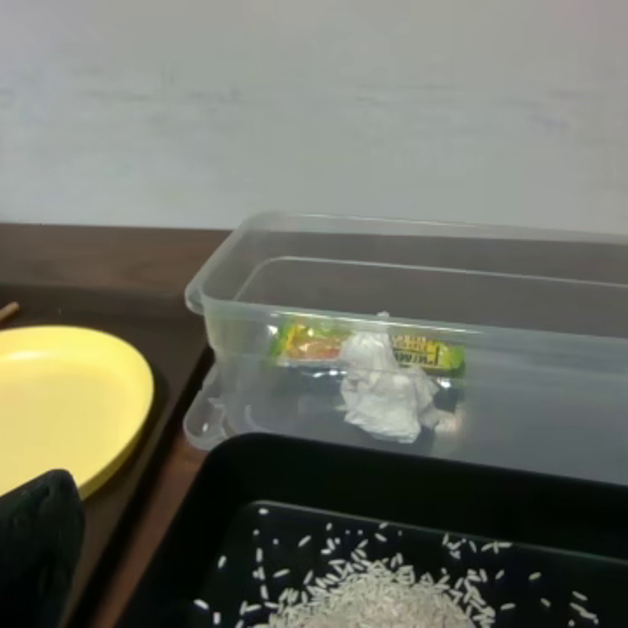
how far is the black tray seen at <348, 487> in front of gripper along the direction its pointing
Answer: 5.9 inches
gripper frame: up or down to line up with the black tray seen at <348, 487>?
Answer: down
